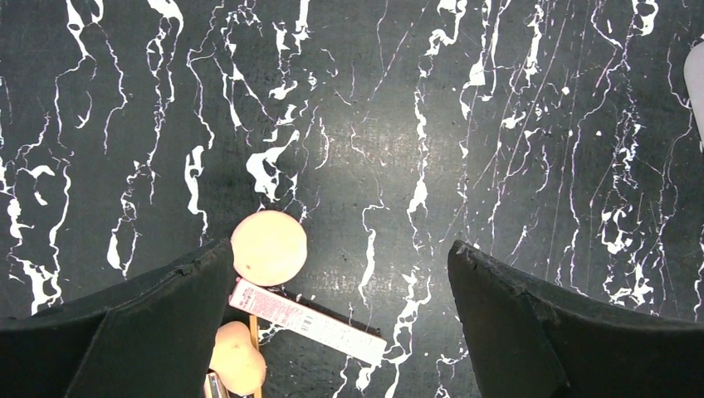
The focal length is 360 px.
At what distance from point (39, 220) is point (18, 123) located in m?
0.071

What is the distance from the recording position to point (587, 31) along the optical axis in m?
0.297

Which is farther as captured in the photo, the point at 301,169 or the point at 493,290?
the point at 301,169

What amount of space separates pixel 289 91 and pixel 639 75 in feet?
0.985

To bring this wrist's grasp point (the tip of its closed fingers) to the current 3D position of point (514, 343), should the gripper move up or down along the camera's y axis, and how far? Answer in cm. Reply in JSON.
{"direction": "down", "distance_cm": 1.9}

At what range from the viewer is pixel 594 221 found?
1.036 feet

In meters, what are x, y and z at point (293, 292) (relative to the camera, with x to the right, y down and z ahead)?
(-0.042, 0.073, 0.292)

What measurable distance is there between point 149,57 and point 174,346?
24.0 cm

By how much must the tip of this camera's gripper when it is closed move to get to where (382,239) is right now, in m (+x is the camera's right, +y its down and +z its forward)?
(0.033, 0.013, 0.146)

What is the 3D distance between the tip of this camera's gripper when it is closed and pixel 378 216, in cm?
14.7

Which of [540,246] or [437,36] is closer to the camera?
[437,36]

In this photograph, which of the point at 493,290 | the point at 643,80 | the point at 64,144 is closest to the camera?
the point at 493,290

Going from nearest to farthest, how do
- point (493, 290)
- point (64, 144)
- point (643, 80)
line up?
point (493, 290) → point (64, 144) → point (643, 80)

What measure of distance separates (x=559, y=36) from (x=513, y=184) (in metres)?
0.128

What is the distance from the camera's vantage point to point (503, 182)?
11.90 inches

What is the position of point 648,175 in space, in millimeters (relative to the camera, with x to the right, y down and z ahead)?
(271, -24, 317)

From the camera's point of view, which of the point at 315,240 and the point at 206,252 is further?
the point at 315,240

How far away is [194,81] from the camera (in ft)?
0.874

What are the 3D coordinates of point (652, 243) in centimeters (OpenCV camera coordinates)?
(28.1, 3.8, 32.4)

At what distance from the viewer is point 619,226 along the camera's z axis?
319mm

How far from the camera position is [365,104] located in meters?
0.283

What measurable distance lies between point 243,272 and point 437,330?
17.1 centimetres

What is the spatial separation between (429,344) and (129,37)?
33.9cm

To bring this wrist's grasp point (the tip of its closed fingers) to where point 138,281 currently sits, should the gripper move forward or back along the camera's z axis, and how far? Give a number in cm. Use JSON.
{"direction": "back", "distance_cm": 5.3}

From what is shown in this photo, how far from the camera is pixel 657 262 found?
0.327 m

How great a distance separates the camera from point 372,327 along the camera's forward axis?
0.303m

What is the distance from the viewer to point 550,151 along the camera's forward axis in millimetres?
304
